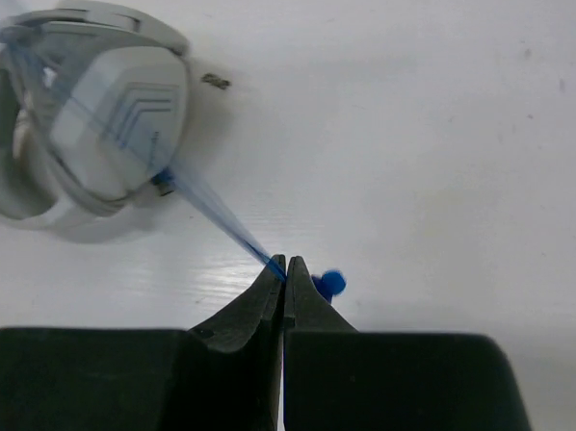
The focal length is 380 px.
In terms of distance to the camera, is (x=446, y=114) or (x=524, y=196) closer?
(x=524, y=196)

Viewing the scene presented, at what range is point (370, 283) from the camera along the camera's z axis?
27.2 centimetres

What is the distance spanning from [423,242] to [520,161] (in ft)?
0.315

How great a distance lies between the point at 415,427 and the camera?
0.093 feet

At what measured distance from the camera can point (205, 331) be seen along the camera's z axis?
0.254ft

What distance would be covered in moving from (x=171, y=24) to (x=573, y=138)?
0.363 meters

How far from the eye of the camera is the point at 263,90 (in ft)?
1.086

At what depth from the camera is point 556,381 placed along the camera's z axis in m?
0.234

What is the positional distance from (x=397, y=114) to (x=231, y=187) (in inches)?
5.77

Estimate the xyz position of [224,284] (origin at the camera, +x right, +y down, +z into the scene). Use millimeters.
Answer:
(-48, 53, 293)

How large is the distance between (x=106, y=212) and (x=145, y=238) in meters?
0.047

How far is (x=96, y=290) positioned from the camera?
31.2 centimetres

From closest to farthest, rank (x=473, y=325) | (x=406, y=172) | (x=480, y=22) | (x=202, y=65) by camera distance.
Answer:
(x=473, y=325), (x=406, y=172), (x=480, y=22), (x=202, y=65)

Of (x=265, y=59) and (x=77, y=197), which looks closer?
(x=77, y=197)

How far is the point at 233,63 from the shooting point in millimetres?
344

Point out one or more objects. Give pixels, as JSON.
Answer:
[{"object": "cable", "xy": [218, 215]}, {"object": "blue plug", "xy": [329, 285]}]

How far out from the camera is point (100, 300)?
30.9 cm

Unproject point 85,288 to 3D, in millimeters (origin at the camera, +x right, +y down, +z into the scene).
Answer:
(-167, 60, 314)
